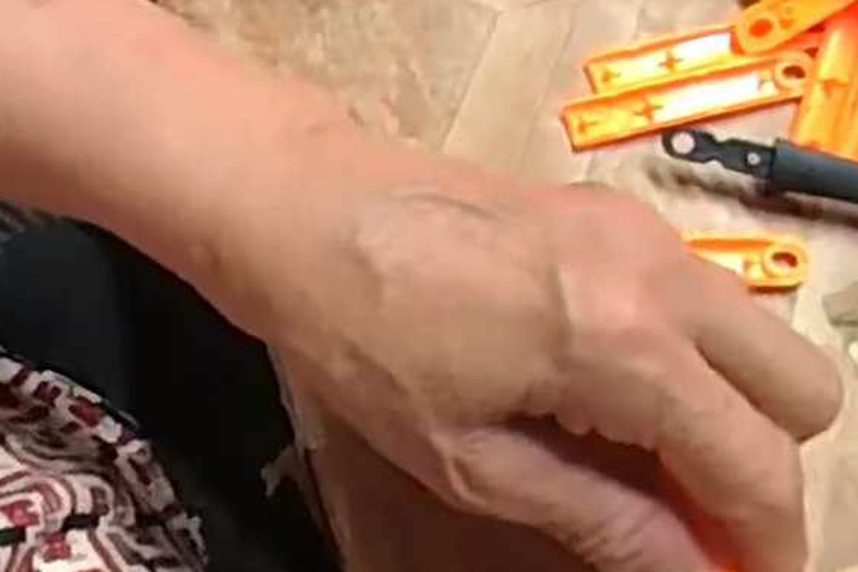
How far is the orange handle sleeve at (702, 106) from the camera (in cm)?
34.2
